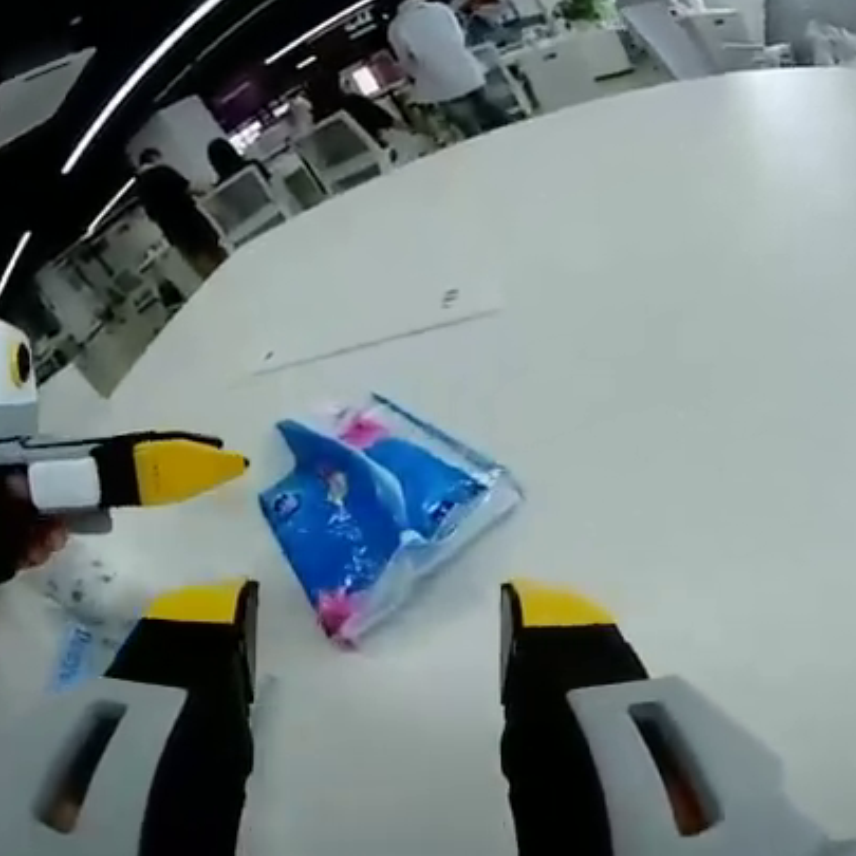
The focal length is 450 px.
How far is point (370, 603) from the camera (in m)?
0.166
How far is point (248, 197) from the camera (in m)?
2.505
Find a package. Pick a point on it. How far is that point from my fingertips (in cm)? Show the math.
Where the fingertips would meet: pixel (410, 573), depth ≈ 12.8 cm
Package: pixel (383, 499), depth ≈ 20.1 cm
Ahead = object depth - fingertip depth = 20.1 - 12.8 = 7.3 cm
Right of the fingertips ≈ -0.6 cm
Down from the fingertips ≈ -0.5 cm
Straight-line distance = √(ahead² + right² + down²) = √(7.3² + (-0.6)² + (-0.5)²) = 7.3 cm
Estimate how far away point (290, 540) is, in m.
0.239
